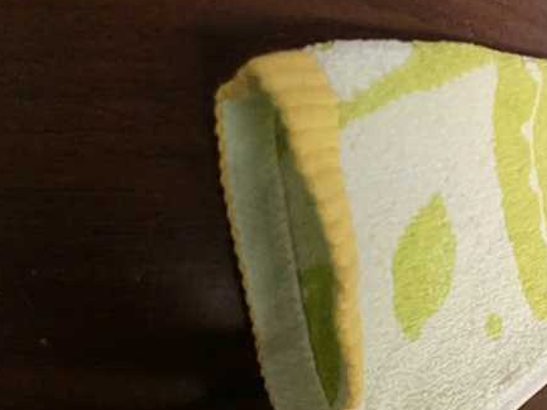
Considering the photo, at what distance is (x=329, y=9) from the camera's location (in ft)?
0.371

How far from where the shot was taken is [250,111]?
0.100m

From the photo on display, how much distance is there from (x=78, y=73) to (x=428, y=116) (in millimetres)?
99

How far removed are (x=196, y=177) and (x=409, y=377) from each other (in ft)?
0.287

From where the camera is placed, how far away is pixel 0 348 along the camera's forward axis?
0.084 metres

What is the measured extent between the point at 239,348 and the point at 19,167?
0.232 ft

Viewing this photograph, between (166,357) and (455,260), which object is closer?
(166,357)

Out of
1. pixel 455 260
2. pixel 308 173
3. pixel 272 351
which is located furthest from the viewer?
pixel 455 260

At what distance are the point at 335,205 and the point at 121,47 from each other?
0.062 meters

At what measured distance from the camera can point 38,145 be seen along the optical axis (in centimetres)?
8.7

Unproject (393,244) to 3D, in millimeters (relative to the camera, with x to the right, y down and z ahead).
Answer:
(34, 11, 118)

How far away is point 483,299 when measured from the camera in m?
0.134

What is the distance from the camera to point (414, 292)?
121 millimetres

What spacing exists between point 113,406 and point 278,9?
112mm

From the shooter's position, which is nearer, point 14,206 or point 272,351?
point 14,206

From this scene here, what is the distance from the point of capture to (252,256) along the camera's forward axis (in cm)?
10.4

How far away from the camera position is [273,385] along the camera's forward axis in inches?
4.21

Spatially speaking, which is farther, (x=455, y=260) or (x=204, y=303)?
(x=455, y=260)

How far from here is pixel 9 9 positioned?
82 mm

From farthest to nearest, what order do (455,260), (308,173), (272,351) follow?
(455,260)
(272,351)
(308,173)

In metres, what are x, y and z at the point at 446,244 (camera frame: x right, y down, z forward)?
(0.055, 0.012, 0.126)

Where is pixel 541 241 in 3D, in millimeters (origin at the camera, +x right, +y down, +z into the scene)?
(109, 13, 148)
